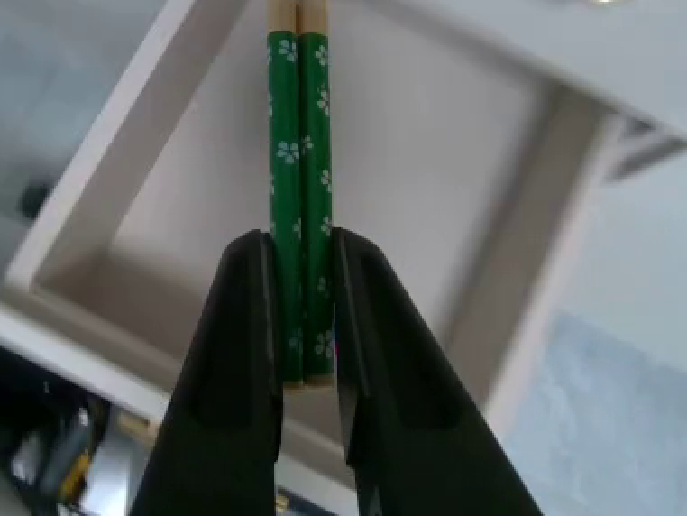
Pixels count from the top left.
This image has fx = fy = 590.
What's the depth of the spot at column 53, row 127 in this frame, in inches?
Approximately 34.3 inches.
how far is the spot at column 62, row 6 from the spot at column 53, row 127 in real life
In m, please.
Approximately 0.312 metres.
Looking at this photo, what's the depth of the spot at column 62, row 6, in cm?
Approximately 60.8 centimetres.
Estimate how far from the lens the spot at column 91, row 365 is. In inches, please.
Approximately 13.5 inches.
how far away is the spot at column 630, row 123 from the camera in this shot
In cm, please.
Approximately 43.8 centimetres.
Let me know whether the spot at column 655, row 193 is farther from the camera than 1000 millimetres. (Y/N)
N.
